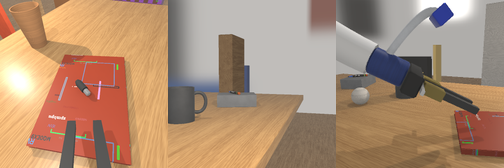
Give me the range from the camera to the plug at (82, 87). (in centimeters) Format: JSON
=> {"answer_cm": 24.2}
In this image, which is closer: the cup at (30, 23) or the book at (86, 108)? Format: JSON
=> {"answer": "book"}
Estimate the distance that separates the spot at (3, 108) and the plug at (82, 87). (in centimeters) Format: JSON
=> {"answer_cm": 17.5}
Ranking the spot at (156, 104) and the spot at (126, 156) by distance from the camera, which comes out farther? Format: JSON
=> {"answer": "spot at (156, 104)"}
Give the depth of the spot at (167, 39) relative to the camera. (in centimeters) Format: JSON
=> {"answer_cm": 36.6}
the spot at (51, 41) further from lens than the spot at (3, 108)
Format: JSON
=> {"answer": true}
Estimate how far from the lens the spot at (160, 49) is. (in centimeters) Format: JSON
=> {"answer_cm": 33.9}
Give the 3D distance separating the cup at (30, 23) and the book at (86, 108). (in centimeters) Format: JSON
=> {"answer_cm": 27.1}
